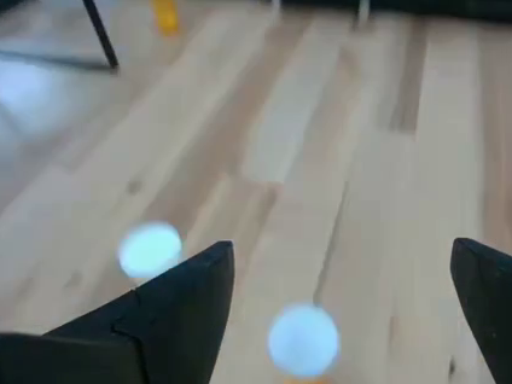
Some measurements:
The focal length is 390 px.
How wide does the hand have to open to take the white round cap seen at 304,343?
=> Approximately 2.6 centimeters
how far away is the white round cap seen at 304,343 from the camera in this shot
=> Approximately 14.3 centimeters
